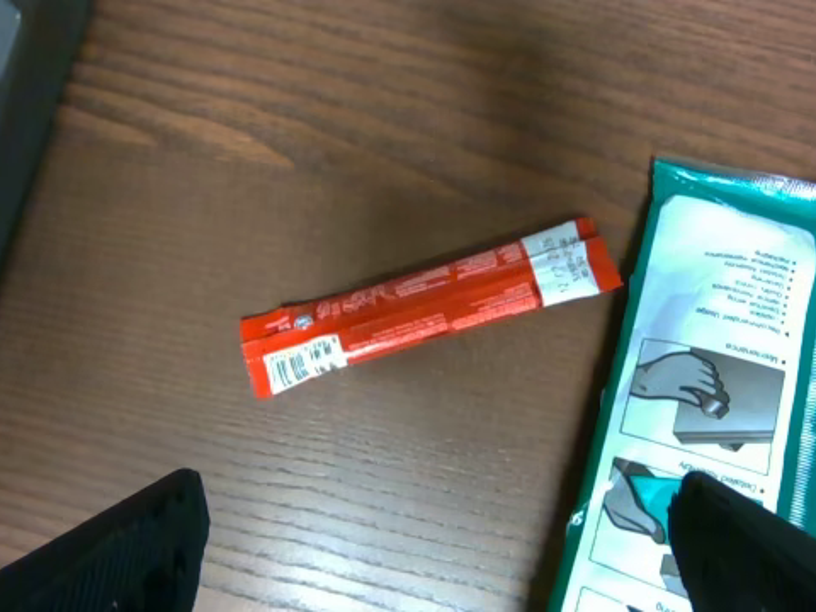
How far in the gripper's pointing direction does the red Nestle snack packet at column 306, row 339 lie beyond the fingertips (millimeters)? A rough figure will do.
about 129 mm
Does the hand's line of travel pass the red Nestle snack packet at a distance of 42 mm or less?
no
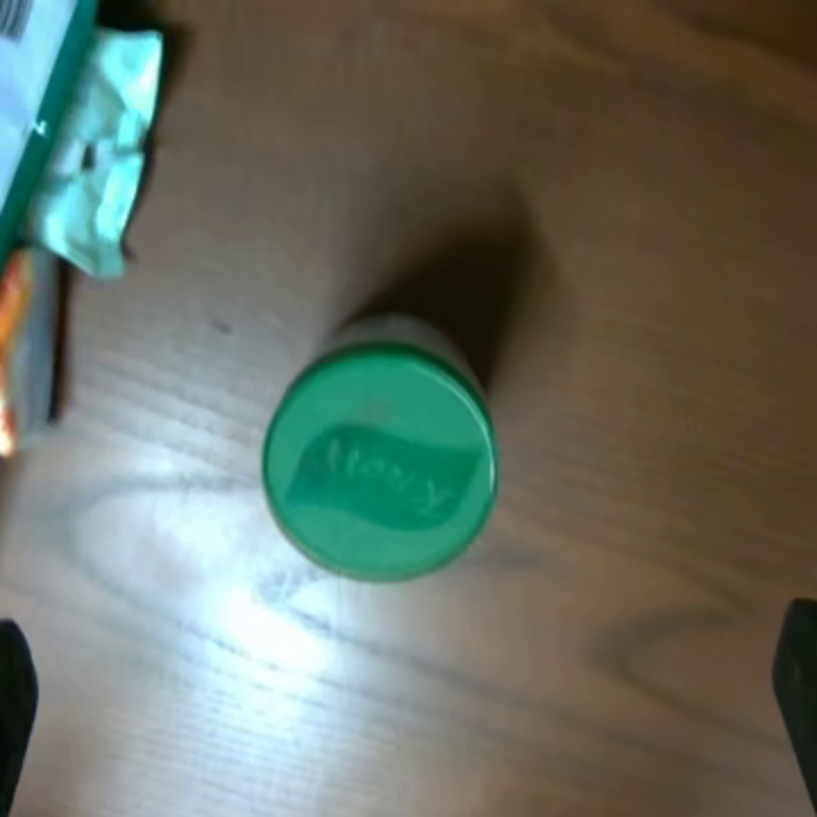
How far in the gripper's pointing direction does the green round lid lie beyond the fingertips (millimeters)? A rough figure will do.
about 101 mm
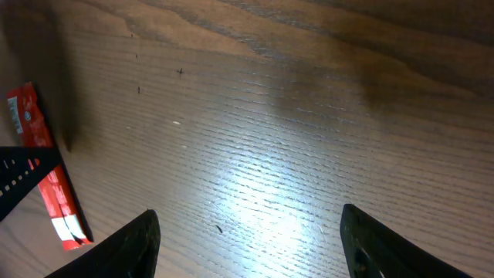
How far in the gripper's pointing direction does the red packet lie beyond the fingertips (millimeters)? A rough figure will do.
about 134 mm
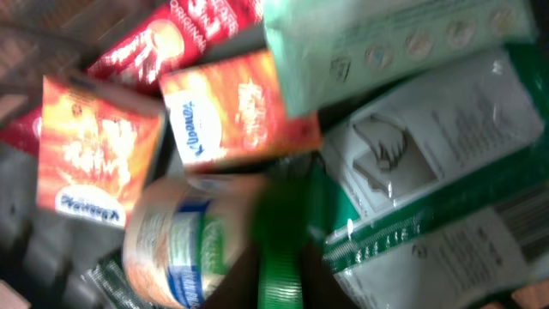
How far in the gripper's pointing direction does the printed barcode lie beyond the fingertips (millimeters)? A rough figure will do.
about 45 mm
